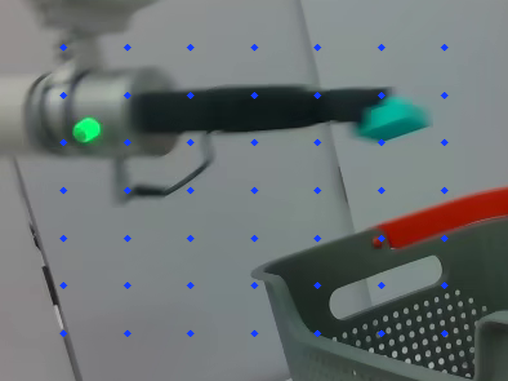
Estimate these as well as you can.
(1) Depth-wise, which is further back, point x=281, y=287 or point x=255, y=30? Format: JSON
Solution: {"estimate": "point x=255, y=30"}
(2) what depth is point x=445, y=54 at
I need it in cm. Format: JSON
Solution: {"estimate_cm": 74.8}
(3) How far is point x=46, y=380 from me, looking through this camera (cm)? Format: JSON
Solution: {"estimate_cm": 84.9}
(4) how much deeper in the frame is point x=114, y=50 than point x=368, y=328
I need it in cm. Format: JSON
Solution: {"estimate_cm": 23.5}
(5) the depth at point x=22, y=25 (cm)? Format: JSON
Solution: {"estimate_cm": 84.1}
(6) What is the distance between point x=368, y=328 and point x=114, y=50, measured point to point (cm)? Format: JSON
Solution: {"estimate_cm": 43.3}
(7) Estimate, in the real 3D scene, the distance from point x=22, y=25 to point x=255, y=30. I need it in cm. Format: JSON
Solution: {"estimate_cm": 25.9}
